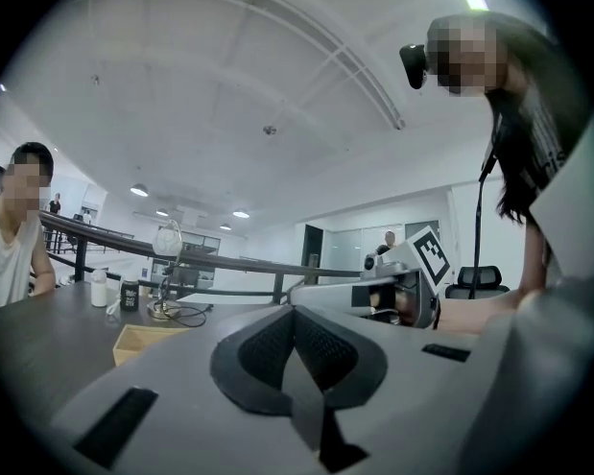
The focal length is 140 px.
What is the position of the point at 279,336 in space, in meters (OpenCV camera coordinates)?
(-0.011, 0.066, 0.086)

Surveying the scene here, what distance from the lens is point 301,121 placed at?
7.764 ft

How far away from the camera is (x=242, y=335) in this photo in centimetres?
6.5

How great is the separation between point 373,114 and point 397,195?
5.159ft

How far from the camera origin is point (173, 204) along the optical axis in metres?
4.764

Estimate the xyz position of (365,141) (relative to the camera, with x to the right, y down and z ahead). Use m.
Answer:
(1.441, -2.019, 2.554)

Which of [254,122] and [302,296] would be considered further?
[254,122]

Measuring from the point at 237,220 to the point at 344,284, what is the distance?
6.296 metres

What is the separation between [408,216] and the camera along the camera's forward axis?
330.7 centimetres

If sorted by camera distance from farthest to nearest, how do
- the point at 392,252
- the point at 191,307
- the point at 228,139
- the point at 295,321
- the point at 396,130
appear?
1. the point at 228,139
2. the point at 396,130
3. the point at 191,307
4. the point at 392,252
5. the point at 295,321

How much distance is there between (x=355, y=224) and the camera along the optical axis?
14.875 feet

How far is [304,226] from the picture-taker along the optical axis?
15.440 ft

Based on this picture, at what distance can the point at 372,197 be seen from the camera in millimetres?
2444

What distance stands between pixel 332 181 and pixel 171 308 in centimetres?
347.9

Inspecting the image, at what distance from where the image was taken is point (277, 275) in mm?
1123

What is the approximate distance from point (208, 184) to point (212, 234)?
2268 millimetres

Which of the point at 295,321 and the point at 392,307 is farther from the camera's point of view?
the point at 392,307

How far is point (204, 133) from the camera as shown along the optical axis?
2482mm

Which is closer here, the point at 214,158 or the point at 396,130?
the point at 396,130

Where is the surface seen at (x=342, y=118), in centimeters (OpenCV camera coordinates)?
(86.3, -225.6, 221.6)

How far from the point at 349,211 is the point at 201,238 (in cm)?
562.8

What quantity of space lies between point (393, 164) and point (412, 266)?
2.914 m

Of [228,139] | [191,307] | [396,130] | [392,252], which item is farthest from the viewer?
[228,139]
